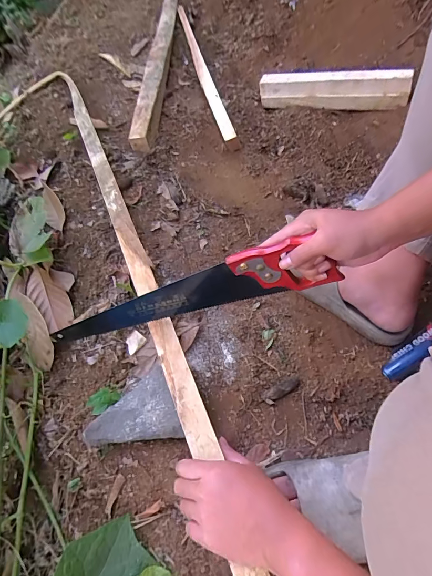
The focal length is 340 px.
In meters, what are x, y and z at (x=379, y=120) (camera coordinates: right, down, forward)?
(0.410, -0.421, 0.854)

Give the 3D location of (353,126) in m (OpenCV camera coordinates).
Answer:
(0.348, -0.408, 0.860)

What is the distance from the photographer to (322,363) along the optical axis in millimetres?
554

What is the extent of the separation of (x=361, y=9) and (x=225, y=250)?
914mm

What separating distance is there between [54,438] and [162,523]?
23.5 cm

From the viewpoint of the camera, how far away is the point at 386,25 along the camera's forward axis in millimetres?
952

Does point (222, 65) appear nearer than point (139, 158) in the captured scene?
No

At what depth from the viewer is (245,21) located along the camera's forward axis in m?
1.213

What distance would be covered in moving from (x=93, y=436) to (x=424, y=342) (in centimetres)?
55.0

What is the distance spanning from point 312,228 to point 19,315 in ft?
1.632

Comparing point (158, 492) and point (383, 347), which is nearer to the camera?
point (158, 492)

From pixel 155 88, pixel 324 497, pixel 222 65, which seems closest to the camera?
pixel 324 497

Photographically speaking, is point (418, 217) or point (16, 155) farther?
point (16, 155)

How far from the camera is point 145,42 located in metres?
1.310

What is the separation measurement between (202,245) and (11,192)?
0.582m

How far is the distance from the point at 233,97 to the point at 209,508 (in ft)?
3.424

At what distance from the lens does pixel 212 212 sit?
0.763m

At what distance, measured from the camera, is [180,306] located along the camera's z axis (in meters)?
0.528

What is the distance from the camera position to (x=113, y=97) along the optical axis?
109.6 cm

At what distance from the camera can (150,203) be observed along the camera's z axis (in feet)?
2.588

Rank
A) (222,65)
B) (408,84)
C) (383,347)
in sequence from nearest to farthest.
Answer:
(383,347), (408,84), (222,65)

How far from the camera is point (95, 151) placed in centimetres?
82.0

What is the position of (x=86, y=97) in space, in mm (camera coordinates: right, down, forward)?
(-409, -604, 1078)
